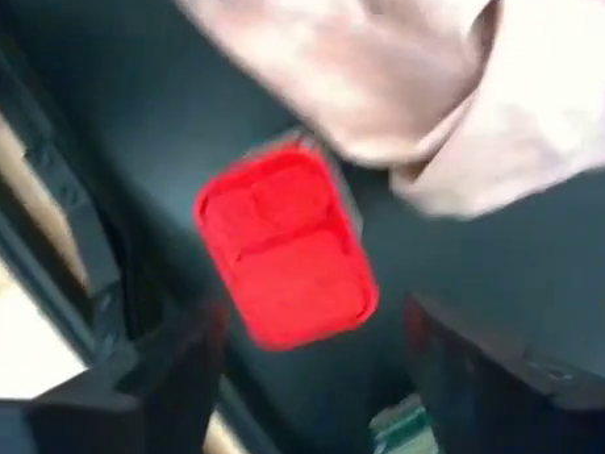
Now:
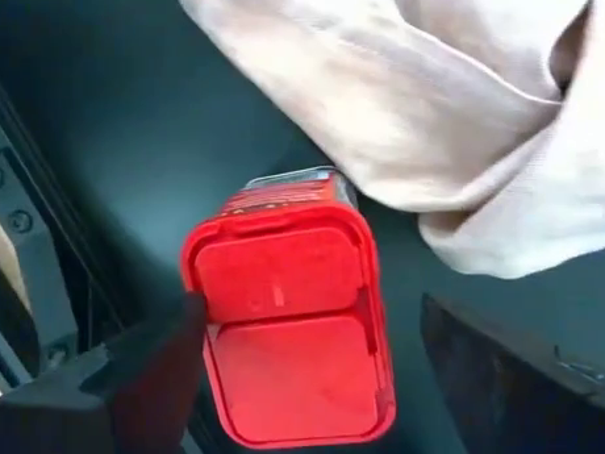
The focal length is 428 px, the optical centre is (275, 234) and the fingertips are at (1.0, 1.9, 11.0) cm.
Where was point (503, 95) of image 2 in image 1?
[440, 64]
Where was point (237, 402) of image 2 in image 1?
[257, 309]
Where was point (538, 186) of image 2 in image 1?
[478, 134]
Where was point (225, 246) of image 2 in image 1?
[227, 196]
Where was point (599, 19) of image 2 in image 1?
[506, 3]
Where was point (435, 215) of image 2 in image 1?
[401, 167]
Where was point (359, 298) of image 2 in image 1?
[330, 214]
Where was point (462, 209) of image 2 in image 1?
[420, 160]
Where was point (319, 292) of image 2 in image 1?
[299, 214]
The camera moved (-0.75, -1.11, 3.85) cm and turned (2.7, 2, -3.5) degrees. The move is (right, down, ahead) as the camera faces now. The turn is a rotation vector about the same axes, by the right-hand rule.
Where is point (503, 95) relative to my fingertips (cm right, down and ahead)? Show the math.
Same point in image 1: (440, 64)
Lens distortion: small
Without the rotation = (440, 64) rotated by (-2.7, -2, 3.5) degrees = (430, 99)
Parallax in x = 430 - 503 = -73 px
Pixels from centre = 430 - 275 = 155 px
Depth = (focal length * move right - pixels from centre * move ahead) / parallax = (428 * (-0.75) - 155 * 3.85) / (-73) = (-321 - 596.75) / (-73) = -917.75 / (-73) = 12.6 cm
Right of the camera = (x - centre x) * depth / focal length = (503 - 275) * 12.6 / 428 = 6.7 cm
Down from the camera = (y - centre y) * depth / focal length = (95 - 234) * 12.6 / 428 = -4.1 cm
Offset = (right, down, depth) - fingertips = (6.7, -4.1, 12.6) - (1.0, 1.9, 11.0) = (5.7, -6.0, 1.6) cm
If I closed now, would that point be between the fingertips? no
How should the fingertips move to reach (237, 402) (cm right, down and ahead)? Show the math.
Same point in image 1: (257, 309)
Lens distortion: small
Without the rotation = (257, 309) rotated by (-2.7, -2, 3.5) degrees = (237, 328)
Parallax in y = 328 - 402 = -74 px
Pixels from centre = 328 - 234 = 94 px
Depth = (focal length * move down - pixels from centre * move ahead) / parallax = (428 * (-1.11) - 94 * 3.85) / (-74) = (-475.08 - 361.9) / (-74) = -836.98 / (-74) = 11.3 cm
Right of the camera = (x - centre x) * depth / focal length = (237 - 275) * 11.3 / 428 = -1.0 cm
Down from the camera = (y - centre y) * depth / focal length = (402 - 234) * 11.3 / 428 = 4.4 cm
Offset = (right, down, depth) - fingertips = (-1.0, 4.4, 11.3) - (1.0, 1.9, 11.0) = (-2.0, 2.5, 0.3) cm
If I closed now, would that point be between the fingertips? no
